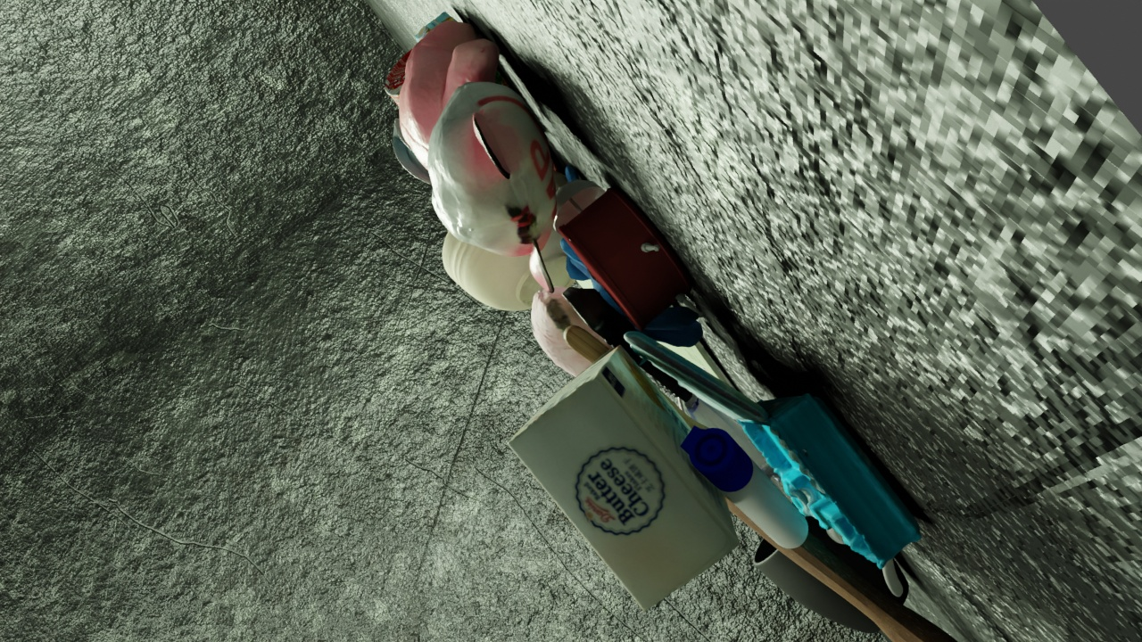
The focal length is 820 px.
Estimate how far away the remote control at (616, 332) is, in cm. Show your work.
Opposite edges: (570, 287), (689, 400)
True size parallel to the image plane ~ 12.6 cm
Apparent size = sqrt((689 - 570)**2 + (400 - 287)**2) = 164 px
Distance from the camera = focal length * true size / apparent size = 820 * 12.6 / 164 = 63.0 cm
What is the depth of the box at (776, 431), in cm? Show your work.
Opposite edges: (636, 330), (881, 566)
True size parallel to the image plane ~ 21.9 cm
Apparent size = sqrt((881 - 636)**2 + (566 - 330)**2) = 340 px
Distance from the camera = focal length * true size / apparent size = 820 * 21.9 / 340 = 52.8 cm
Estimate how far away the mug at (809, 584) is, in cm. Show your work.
Opposite edges: (755, 567), (876, 625)
True size parallel to the image plane ~ 10.5 cm
Apparent size = sqrt((876 - 755)**2 + (625 - 567)**2) = 134 px
Distance from the camera = focal length * true size / apparent size = 820 * 10.5 / 134 = 64.3 cm
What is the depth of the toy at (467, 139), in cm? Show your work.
Opposite edges: (417, 42), (539, 259)
True size parallel to the image plane ~ 17.4 cm
Apparent size = sqrt((539 - 417)**2 + (259 - 42)**2) = 249 px
Distance from the camera = focal length * true size / apparent size = 820 * 17.4 / 249 = 57.3 cm
